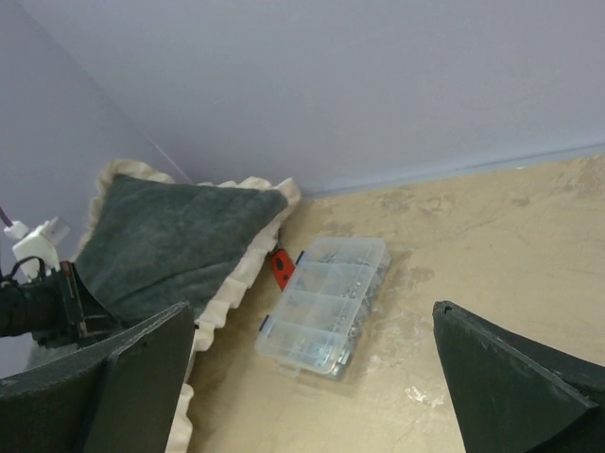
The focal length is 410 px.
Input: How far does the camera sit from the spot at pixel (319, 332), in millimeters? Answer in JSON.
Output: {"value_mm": 532}
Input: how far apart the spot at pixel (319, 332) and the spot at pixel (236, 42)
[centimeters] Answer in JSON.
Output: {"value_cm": 45.5}
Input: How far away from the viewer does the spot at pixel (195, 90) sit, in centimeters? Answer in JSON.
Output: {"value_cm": 76.0}
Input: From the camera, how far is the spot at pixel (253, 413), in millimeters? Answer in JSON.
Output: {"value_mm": 551}
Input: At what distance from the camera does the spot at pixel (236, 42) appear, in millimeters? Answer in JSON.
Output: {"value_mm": 643}
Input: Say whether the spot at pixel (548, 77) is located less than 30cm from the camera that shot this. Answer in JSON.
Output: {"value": false}
